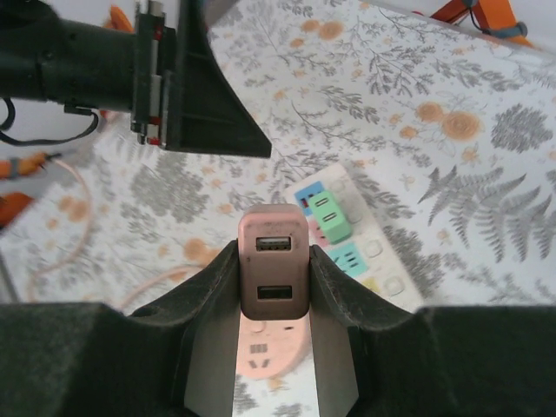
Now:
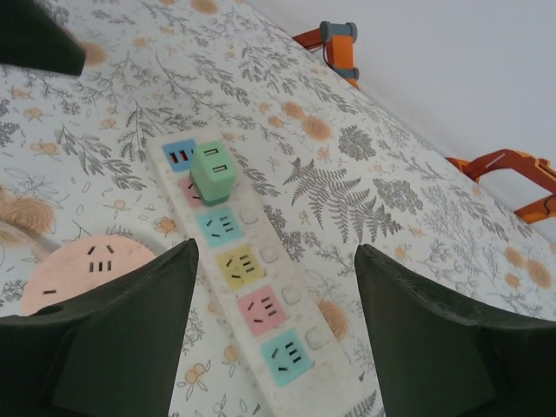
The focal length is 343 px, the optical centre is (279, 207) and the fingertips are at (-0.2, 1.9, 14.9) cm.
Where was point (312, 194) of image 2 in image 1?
[454, 208]
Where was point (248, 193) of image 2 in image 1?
[372, 225]
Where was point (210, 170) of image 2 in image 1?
[321, 221]
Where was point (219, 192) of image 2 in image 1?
[336, 235]
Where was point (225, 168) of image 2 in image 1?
[334, 215]
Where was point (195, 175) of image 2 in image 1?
[317, 220]
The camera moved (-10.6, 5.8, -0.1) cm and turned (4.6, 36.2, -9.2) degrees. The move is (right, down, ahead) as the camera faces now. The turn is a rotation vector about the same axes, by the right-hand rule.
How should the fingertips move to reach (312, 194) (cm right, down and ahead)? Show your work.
Same point in image 1: (454, 208)
Lens distortion: small
Corrected for the turn = (454, 208) rotated by (-4.6, -36.2, 9.2) degrees = (220, 244)
Shift in x = 220 - 312 = -92 px
Pixels from centre = 220 - 279 = -59 px
Depth = (focal length * move right - pixels from centre * move ahead) / shift = (343 * (-10.6) - (-59) * (-0.1)) / (-92) = (-3635.8 - 5.9) / (-92) = -3641.7 / (-92) = 39.6 cm
Right of the camera = (x - centre x) * depth / focal length = (312 - 279) * 39.6 / 343 = 3.8 cm
Down from the camera = (y - centre y) * depth / focal length = (194 - 207) * 39.6 / 343 = -1.5 cm
Offset = (right, down, depth) - fingertips = (3.8, -1.5, 39.6) - (-0.2, 1.9, 14.9) = (4.0, -3.4, 24.7) cm
Would closing now pinch that exact spot? no
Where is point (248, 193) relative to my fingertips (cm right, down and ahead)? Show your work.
Same point in image 1: (372, 225)
Lens distortion: small
Corrected for the turn = (372, 225) rotated by (-4.6, -36.2, 9.2) degrees = (141, 252)
Shift in x = 141 - 248 = -107 px
Pixels from centre = 141 - 279 = -138 px
Depth = (focal length * move right - pixels from centre * move ahead) / shift = (343 * (-10.6) - (-138) * (-0.1)) / (-107) = (-3635.8 - 13.8) / (-107) = -3649.6 / (-107) = 34.1 cm
Right of the camera = (x - centre x) * depth / focal length = (248 - 279) * 34.1 / 343 = -3.1 cm
Down from the camera = (y - centre y) * depth / focal length = (193 - 207) * 34.1 / 343 = -1.4 cm
Offset = (right, down, depth) - fingertips = (-3.1, -1.4, 34.1) - (-0.2, 1.9, 14.9) = (-2.9, -3.3, 19.2) cm
Would closing now pinch that exact spot? no
